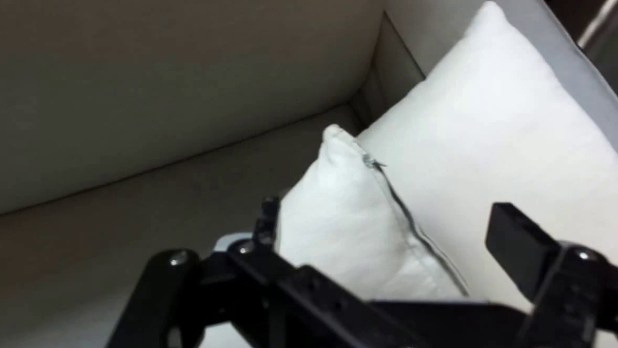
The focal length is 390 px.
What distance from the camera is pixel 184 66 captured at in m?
0.35

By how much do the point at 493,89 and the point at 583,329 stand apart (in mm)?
250

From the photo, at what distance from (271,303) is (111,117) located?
32.3cm

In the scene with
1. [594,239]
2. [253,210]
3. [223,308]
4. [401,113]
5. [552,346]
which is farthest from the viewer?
[253,210]

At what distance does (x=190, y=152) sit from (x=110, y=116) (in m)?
0.11

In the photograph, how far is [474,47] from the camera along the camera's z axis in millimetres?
314

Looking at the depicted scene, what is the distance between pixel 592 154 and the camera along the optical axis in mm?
264

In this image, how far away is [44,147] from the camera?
0.35 meters

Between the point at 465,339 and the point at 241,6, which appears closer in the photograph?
the point at 465,339

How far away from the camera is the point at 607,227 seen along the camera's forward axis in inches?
9.93

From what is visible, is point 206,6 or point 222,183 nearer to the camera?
point 206,6

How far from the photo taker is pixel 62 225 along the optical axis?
0.42 meters

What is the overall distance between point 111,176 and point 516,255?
408mm

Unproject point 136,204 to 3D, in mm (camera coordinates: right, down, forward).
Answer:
(-201, 35, 448)

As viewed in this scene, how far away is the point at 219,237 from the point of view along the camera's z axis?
0.45m

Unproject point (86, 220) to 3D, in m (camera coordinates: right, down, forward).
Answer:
(-0.249, 0.052, 0.430)

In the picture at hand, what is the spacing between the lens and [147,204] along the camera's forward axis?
45.0cm

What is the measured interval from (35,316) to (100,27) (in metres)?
0.29

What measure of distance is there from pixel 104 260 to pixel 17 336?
0.10m

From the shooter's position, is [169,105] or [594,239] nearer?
[594,239]

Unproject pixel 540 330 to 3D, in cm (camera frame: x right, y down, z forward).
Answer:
(4.5, 3.0, 7.5)

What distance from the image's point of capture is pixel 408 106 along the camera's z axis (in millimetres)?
345

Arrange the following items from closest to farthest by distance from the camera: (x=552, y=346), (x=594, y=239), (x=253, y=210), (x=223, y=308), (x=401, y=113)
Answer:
(x=552, y=346), (x=223, y=308), (x=594, y=239), (x=401, y=113), (x=253, y=210)
